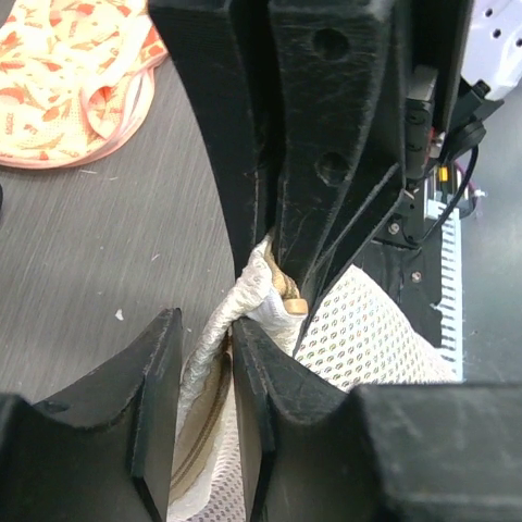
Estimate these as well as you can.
gap between jaw tips and the peach floral garment near (50,91) (meters)? Just the number.
=> 0.395
